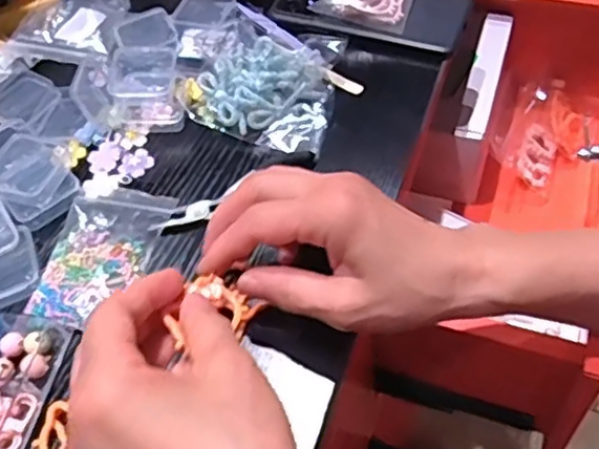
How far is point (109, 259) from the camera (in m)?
0.408
